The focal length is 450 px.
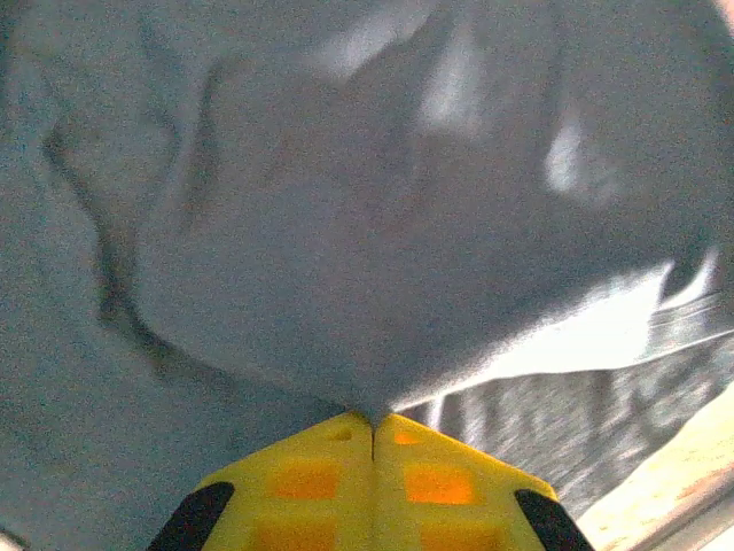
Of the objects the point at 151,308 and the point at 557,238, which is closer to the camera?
the point at 151,308

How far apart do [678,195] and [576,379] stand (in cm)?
11.5

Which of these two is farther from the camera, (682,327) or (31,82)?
(682,327)

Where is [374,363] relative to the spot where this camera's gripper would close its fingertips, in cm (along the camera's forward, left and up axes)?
(10.6, -0.2, -0.5)

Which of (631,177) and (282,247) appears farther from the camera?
(631,177)

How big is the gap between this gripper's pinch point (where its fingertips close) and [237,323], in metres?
0.118

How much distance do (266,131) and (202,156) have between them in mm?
32

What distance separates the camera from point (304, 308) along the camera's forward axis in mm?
198

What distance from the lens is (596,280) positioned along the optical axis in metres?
0.219

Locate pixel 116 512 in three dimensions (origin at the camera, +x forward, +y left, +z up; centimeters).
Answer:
(18.5, 10.5, -9.9)

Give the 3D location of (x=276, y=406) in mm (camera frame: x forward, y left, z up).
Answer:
(198, 40, -58)

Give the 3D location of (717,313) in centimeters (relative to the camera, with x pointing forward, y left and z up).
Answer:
(22.8, -18.1, -2.0)

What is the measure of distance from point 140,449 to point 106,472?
0.016 metres

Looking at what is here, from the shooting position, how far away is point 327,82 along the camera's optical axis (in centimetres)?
21.6

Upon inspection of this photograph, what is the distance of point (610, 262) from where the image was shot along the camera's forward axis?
0.224m

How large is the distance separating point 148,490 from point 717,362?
282 millimetres

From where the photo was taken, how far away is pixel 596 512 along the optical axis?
216mm

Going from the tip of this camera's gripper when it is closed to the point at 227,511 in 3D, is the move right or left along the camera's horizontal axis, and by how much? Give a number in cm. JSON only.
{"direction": "left", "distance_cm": 2.0}

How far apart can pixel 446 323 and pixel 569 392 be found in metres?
0.073

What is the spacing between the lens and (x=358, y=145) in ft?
0.705

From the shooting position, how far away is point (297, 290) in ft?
0.654

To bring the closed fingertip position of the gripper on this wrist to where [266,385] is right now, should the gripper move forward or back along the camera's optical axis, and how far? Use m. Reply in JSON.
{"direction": "forward", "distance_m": 0.105}

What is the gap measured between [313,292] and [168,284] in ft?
0.208

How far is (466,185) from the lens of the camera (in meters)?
0.220

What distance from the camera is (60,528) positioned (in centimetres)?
18.1
